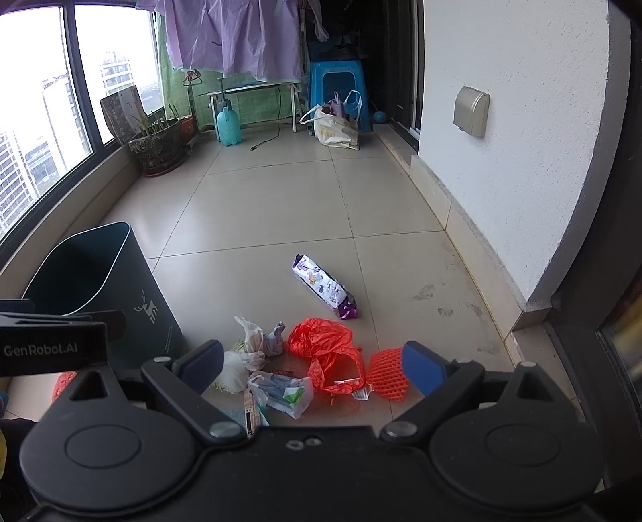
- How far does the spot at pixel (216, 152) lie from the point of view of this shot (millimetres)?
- 1448 millimetres
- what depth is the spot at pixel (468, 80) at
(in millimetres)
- 532 millimetres
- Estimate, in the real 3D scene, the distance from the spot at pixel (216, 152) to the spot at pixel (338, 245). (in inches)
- 41.3 inches
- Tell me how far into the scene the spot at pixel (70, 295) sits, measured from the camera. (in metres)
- 0.440 metres
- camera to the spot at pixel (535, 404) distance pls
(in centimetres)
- 5.3 centimetres
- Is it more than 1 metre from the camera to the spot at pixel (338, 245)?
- no
